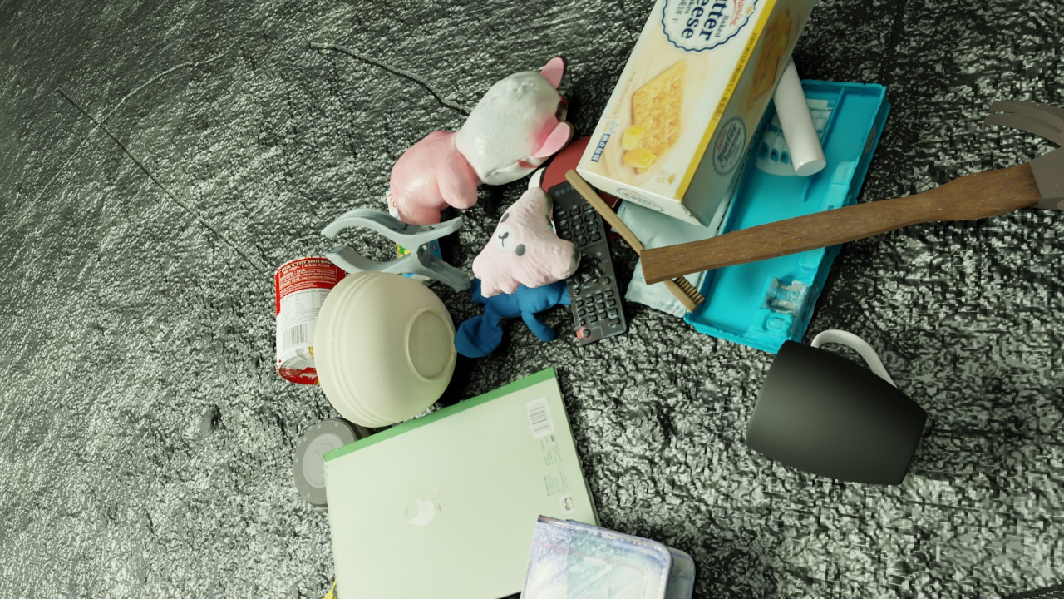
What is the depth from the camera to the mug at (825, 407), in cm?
53.6
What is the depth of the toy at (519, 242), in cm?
66.1
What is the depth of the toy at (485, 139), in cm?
76.9
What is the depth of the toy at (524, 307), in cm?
70.9
